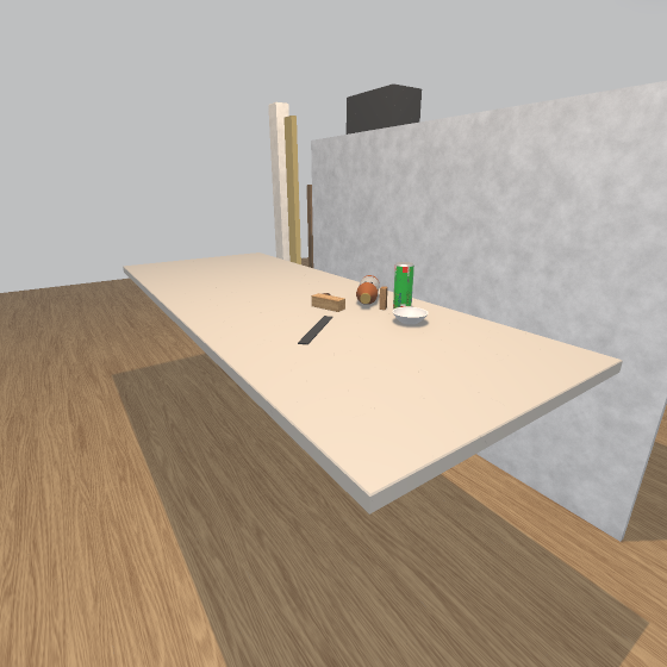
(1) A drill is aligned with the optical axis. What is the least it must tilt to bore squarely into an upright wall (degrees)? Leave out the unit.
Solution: 20
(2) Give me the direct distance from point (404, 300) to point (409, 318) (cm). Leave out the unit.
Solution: 13.4
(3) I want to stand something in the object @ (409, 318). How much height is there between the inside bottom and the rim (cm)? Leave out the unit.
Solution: 2.4
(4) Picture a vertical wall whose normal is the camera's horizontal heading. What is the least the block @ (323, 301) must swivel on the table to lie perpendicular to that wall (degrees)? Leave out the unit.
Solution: 53
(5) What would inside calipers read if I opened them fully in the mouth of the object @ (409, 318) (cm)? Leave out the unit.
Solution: 8.5
